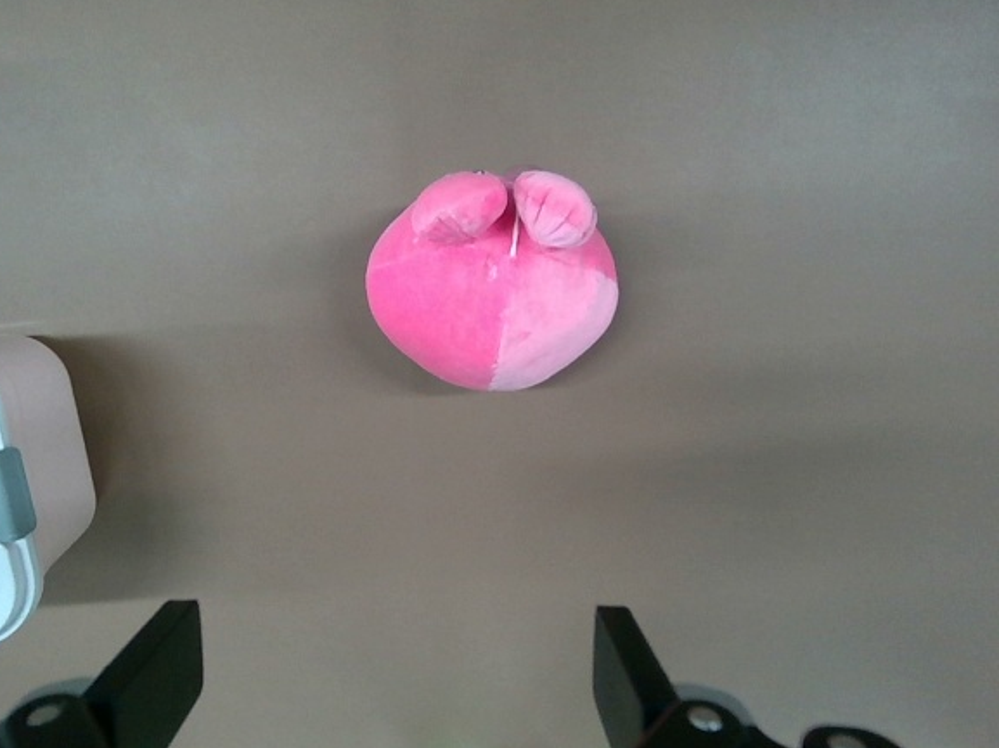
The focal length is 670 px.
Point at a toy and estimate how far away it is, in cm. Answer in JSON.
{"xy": [492, 281], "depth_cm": 43.5}
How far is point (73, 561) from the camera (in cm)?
63.4
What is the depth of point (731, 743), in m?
0.099
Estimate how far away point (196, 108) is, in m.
0.545
